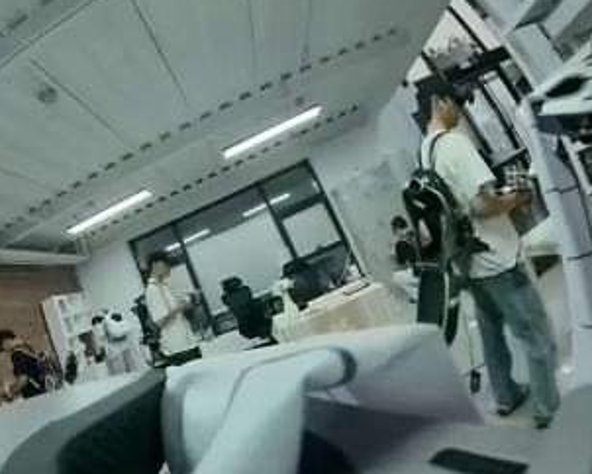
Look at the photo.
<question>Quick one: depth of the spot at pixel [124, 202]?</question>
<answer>I'd estimate 9.4 feet.</answer>
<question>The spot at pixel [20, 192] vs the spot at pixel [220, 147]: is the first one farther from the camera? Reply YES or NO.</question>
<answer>NO</answer>
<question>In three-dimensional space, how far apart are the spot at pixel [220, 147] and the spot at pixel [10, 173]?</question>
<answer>About 8.5 feet apart.</answer>
